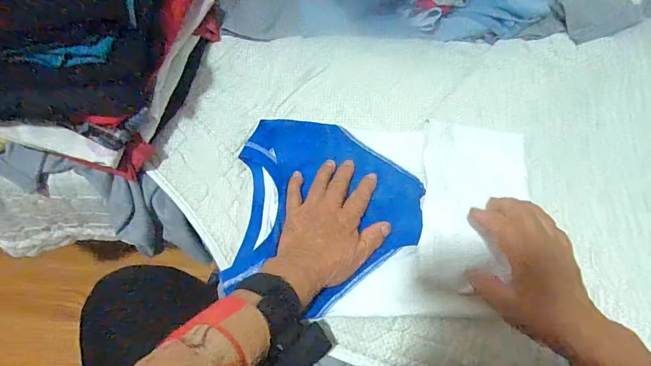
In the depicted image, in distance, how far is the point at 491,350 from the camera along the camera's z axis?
1.231ft

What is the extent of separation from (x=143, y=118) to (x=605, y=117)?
22.43 inches

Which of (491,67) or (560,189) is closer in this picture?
(560,189)

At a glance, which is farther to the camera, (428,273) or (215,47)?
(215,47)

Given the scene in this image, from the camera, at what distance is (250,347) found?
0.291 meters

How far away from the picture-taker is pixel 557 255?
0.338 metres

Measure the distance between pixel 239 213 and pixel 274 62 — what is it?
0.227 meters

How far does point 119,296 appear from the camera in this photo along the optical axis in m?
0.402

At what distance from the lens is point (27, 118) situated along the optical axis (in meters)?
0.418

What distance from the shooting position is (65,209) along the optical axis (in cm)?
53.9

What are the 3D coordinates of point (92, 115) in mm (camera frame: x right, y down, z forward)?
(-257, -74, 423)

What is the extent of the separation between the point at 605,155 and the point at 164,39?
555mm

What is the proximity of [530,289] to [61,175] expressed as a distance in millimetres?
550

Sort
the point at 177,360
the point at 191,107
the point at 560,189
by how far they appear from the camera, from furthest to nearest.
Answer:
the point at 191,107
the point at 560,189
the point at 177,360

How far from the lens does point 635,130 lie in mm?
487

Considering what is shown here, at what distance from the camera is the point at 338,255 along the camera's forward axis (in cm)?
38.2

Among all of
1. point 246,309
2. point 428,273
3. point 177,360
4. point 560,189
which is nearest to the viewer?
point 177,360

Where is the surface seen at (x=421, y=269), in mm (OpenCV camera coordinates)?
(98, 89, 393)

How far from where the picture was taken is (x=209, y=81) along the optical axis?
549 millimetres

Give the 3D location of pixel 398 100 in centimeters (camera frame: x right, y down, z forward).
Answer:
(9.7, -10.9, 50.8)

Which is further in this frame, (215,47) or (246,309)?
(215,47)

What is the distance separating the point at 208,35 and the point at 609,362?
0.594 meters

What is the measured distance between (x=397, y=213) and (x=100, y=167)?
349mm
